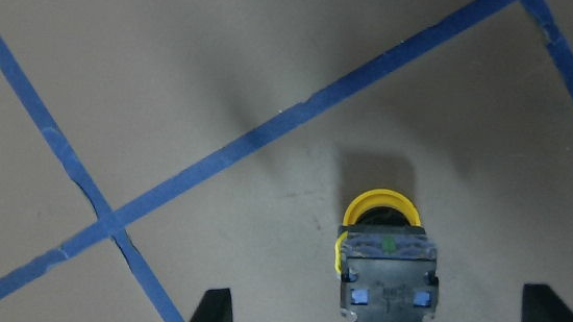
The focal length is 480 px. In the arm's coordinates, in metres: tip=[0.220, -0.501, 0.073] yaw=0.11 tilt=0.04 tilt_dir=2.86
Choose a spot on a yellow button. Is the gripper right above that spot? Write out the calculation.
Yellow button: at (383, 262)
Spot straight below the gripper: (372, 277)
Gap right in the image ≈ 0.005 m
Gap up in the image ≈ 0.006 m
Image right, in the arm's axes = (cos(yaw), sin(yaw)) = (cos(0.11), sin(0.11)) = (0.994, 0.110)
Image up, in the arm's axes = (-sin(yaw), cos(yaw)) = (-0.110, 0.994)
Move = gap right · image right + gap up · image up = 0.005 · (0.994, 0.110) + 0.006 · (-0.110, 0.994) = (0.004, 0.007) m
New position = tip + move = (0.220, -0.501) + (0.004, 0.007) = (0.224, -0.494) m
Distance to move = √(0.004² + 0.007²) = 0.008 m
Lined up (within 0.02 m)? 0.008 < 0.02, so yes
